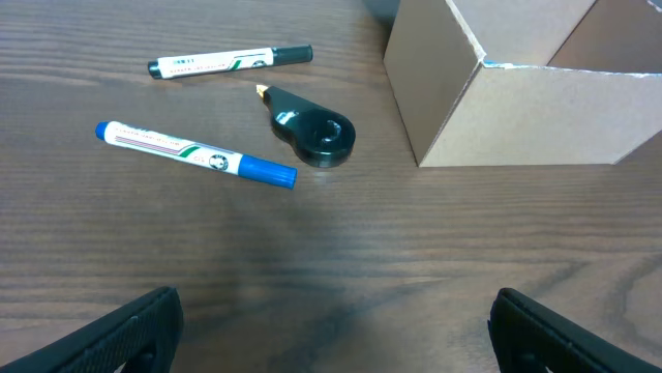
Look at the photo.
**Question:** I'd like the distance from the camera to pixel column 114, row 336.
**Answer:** Roughly 68 mm.

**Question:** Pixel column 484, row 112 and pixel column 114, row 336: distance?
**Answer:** Approximately 222 mm.

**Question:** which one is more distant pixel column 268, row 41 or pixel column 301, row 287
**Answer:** Pixel column 268, row 41 is the farther one.

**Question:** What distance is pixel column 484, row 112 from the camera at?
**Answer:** Approximately 218 mm.

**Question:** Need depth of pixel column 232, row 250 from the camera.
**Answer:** Pixel column 232, row 250 sits about 208 mm away.

